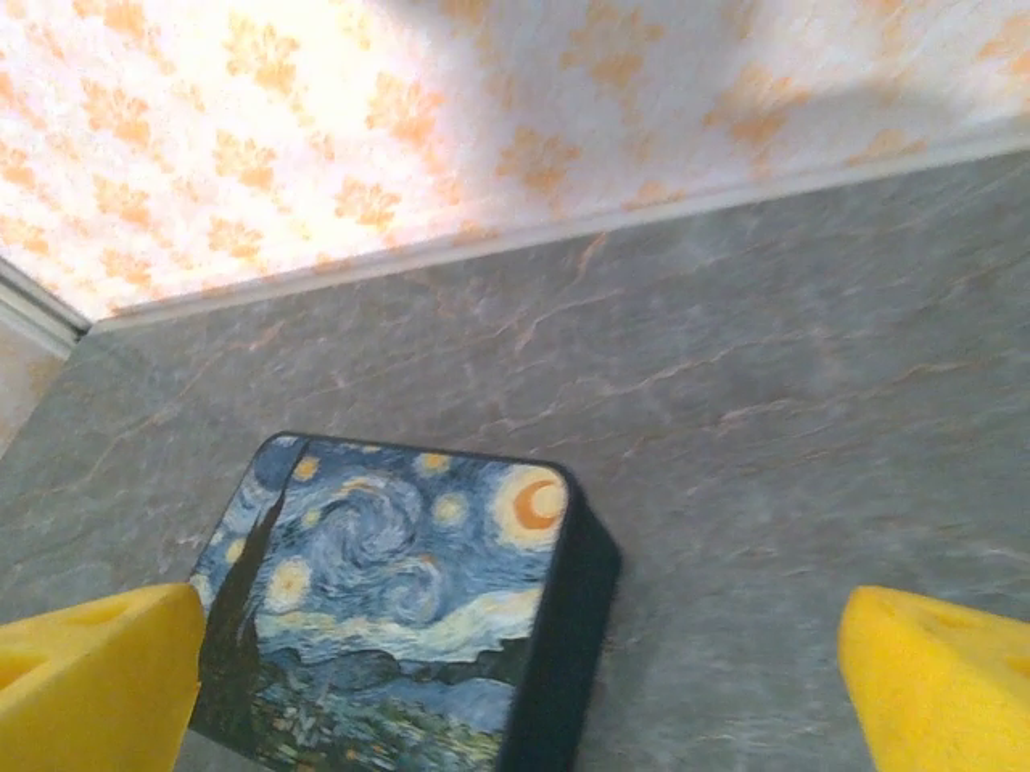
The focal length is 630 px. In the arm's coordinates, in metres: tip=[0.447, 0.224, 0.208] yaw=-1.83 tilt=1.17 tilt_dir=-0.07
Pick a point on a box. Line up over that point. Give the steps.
Box: at (403, 628)
Spot straight below the gripper: below the picture
Error right in the picture ≈ -0.094 m
Error up in the picture ≈ 0.041 m
Picture right, in the arm's axes = (cos(yaw), sin(yaw)) = (cos(-1.83), sin(-1.83)) = (-0.256, -0.967)
Picture up, in the arm's axes = (-sin(yaw), cos(yaw)) = (0.967, -0.256)
Move = error right × picture right + error up × picture up = -0.094 × (-0.256, -0.967) + 0.041 × (0.967, -0.256) = (0.064, 0.080) m
Goal = tip + move = (0.447, 0.224) + (0.064, 0.080) = (0.511, 0.304) m
Length of the move = √(0.064² + 0.080²) = 0.102 m
Lined up before the move (within 0.02 m)? 0.102 ≥ 0.02, so no
